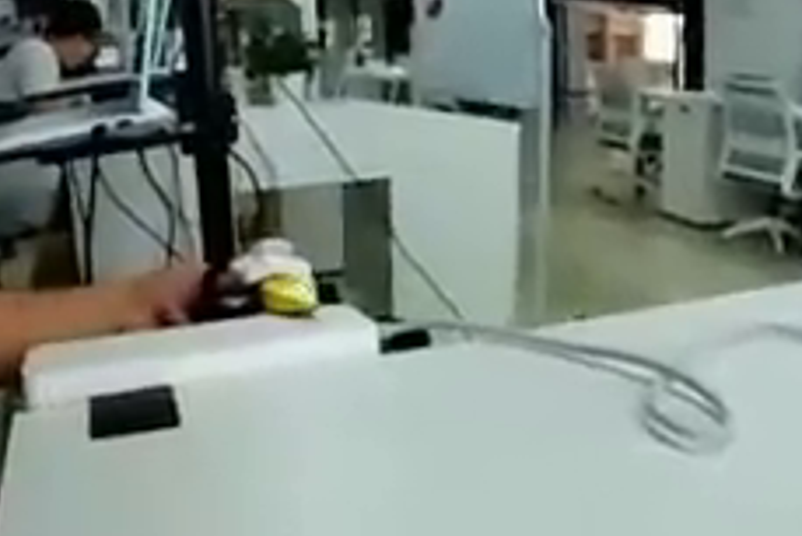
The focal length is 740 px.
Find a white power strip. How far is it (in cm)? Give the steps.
Position in the image: (85, 369)
Opposite edges: (22, 381), (375, 327)
Apparent size = √((375 − 22)² + (381 − 327)²) = 357 px
Real size ≈ 22.3 cm
Distance from the camera = focal length × real size ÷ apparent size = 740 × 22.3 ÷ 357 = 46.2 cm
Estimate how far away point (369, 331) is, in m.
0.475
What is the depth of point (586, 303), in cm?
275.8
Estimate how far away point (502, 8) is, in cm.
221.5
